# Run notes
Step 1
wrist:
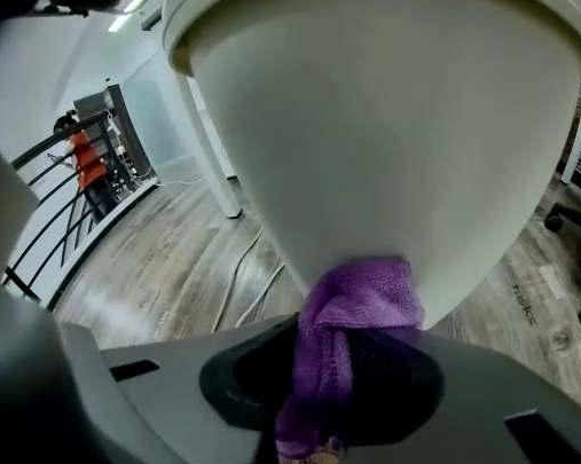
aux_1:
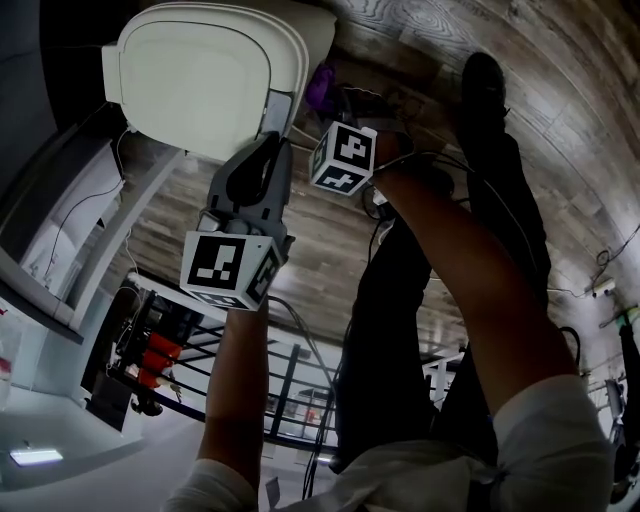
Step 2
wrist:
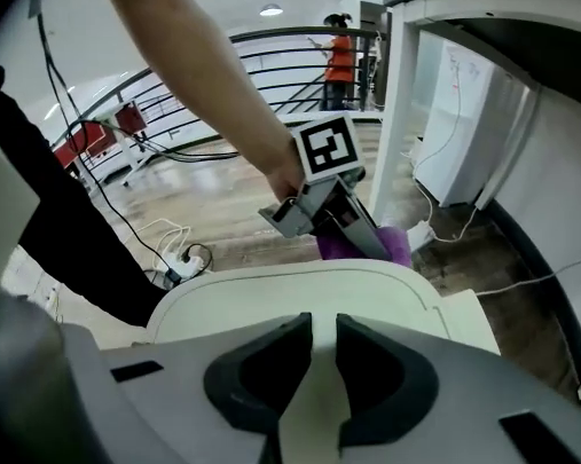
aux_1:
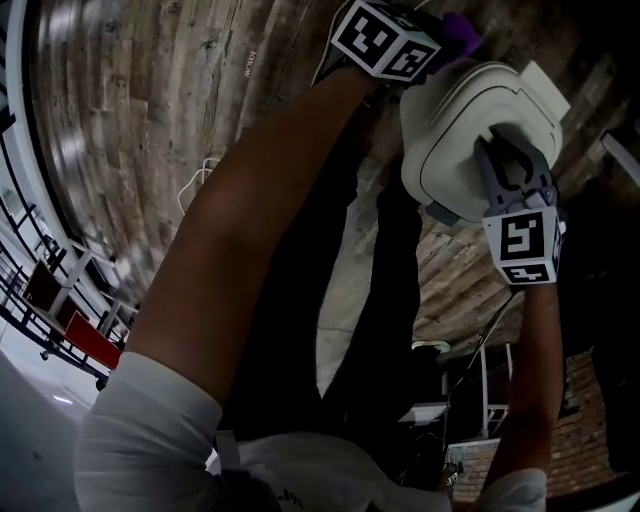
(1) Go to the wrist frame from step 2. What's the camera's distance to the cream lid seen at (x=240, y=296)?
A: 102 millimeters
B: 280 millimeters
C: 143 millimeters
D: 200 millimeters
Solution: C
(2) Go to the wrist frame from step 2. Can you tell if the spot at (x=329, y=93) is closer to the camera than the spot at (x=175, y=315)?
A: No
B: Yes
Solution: A
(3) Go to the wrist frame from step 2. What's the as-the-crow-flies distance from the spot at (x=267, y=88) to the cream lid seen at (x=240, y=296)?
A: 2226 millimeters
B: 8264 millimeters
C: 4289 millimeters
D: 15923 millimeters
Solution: A
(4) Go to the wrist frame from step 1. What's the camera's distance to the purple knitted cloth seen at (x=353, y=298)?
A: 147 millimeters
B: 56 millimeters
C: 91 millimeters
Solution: C
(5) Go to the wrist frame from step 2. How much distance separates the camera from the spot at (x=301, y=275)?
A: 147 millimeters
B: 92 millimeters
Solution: A
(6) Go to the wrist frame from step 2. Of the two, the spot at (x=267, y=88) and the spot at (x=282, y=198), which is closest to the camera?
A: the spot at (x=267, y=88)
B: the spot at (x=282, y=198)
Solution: B
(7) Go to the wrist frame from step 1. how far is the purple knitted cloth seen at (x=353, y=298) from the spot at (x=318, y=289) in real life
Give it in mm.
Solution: 21 millimeters
